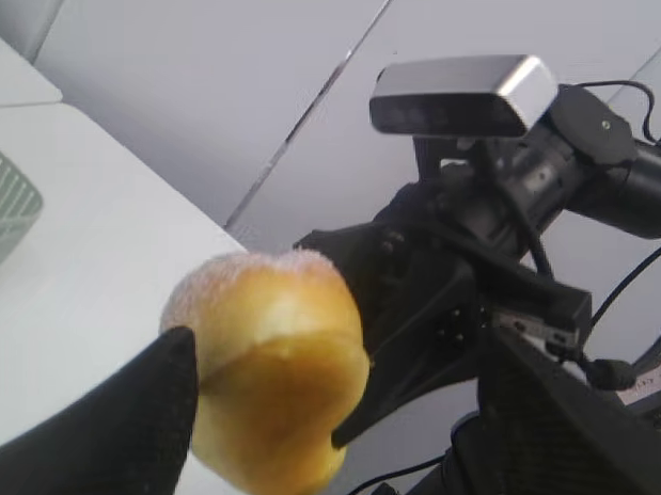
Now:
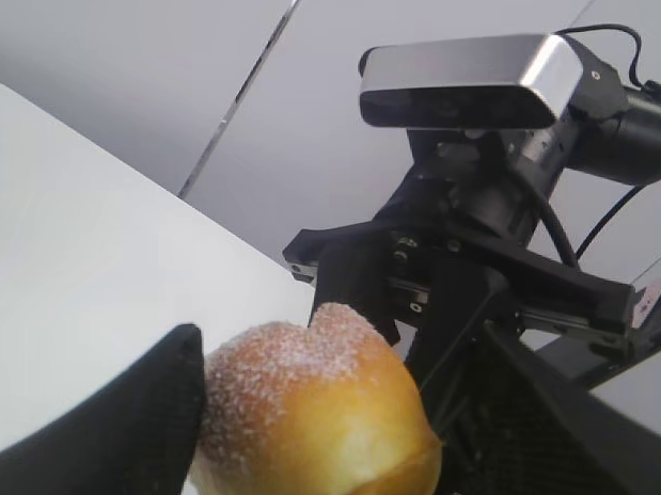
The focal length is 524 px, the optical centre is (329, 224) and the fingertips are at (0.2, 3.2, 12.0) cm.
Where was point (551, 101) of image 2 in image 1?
[522, 111]
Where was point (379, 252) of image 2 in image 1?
[370, 244]
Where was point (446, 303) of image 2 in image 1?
[415, 285]
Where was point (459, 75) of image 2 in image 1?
[448, 84]
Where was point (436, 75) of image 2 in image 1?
[430, 84]
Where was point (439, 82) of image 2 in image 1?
[431, 89]
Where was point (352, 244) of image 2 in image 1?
[347, 237]
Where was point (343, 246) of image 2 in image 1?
[339, 239]
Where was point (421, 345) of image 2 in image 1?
[387, 318]
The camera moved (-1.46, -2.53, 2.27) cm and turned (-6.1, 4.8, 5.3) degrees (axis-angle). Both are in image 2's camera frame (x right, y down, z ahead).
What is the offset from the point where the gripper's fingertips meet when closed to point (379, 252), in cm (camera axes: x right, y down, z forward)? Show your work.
Same point in image 1: (370, 244)
Lens distortion: small
With the camera's turn undone = (370, 244) rotated by (6.1, -4.8, -5.3) degrees = (325, 186)
Parallax in y = 186 - 252 = -66 px
Pixels from centre = 186 - 224 = -38 px
Depth = (focal length * move down - pixels from centre * move ahead) / parallax = (524 * (-2.53) - (-38) * 2.27) / (-66) = (-1325.72 - (-86.26)) / (-66) = -1239.46 / (-66) = 18.8 cm
Right of the camera = (x - centre x) * depth / focal length = (379 - 329) * 18.8 / 524 = 1.8 cm
Down from the camera = (y - centre y) * depth / focal length = (252 - 224) * 18.8 / 524 = 1.0 cm
From the fingertips = (right, down, depth) - fingertips = (1.8, 1.0, 18.8) - (0.2, 3.2, 12.0) = (1.6, -2.2, 6.8) cm
Between the fingers? no
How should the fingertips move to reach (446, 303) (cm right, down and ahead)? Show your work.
Same point in image 1: (415, 285)
Lens distortion: small
With the camera's turn undone = (415, 285) rotated by (6.1, -4.8, -5.3) degrees = (373, 223)
Parallax in y = 223 - 303 = -80 px
Pixels from centre = 223 - 224 = -1 px
Depth = (focal length * move down - pixels from centre * move ahead) / parallax = (524 * (-2.53) - (-1) * 2.27) / (-80) = (-1325.72 - (-2.27)) / (-80) = -1323.45 / (-80) = 16.5 cm
Right of the camera = (x - centre x) * depth / focal length = (446 - 329) * 16.5 / 524 = 3.7 cm
Down from the camera = (y - centre y) * depth / focal length = (303 - 224) * 16.5 / 524 = 2.5 cm
From the fingertips = (right, down, depth) - fingertips = (3.7, 2.5, 16.5) - (0.2, 3.2, 12.0) = (3.5, -0.7, 4.5) cm
Between the fingers? no
